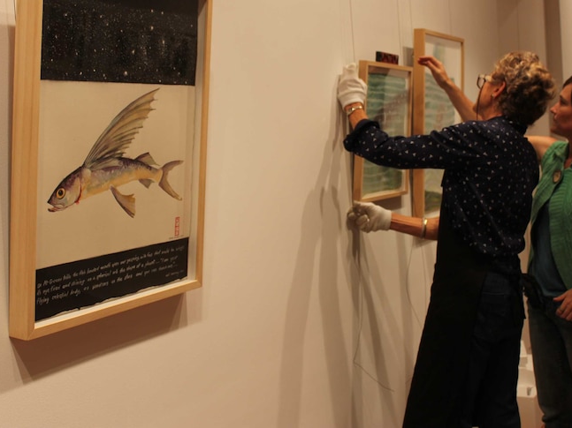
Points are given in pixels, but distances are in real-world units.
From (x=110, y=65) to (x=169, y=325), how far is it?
0.60 metres

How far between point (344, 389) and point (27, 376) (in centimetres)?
132

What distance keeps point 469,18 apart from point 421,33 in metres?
0.86

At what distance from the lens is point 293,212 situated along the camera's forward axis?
204cm

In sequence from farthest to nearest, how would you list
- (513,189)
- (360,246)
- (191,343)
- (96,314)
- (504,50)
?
(504,50) > (360,246) > (513,189) > (191,343) > (96,314)

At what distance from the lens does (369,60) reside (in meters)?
2.40

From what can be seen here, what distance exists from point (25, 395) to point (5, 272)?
0.23m

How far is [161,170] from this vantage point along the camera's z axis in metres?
1.45

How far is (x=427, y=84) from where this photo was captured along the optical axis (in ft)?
8.98

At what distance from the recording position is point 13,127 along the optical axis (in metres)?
1.15

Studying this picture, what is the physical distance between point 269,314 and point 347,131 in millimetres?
722

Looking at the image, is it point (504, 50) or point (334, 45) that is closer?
point (334, 45)

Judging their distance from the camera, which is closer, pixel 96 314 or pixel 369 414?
pixel 96 314

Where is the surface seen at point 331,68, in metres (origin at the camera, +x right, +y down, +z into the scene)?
(0.14, -0.46, 2.19)

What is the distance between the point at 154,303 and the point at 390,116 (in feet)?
4.22

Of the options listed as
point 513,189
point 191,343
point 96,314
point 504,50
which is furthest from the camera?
point 504,50

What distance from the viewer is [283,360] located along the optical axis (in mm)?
2028

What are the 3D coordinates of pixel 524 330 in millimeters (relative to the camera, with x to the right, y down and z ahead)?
(1391, 680, 4005)

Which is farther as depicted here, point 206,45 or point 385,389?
point 385,389

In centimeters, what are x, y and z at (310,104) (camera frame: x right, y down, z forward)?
(7, -33, 209)

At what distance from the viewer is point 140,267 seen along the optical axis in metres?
1.44

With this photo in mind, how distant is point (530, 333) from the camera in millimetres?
2448

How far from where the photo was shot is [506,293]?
2032mm
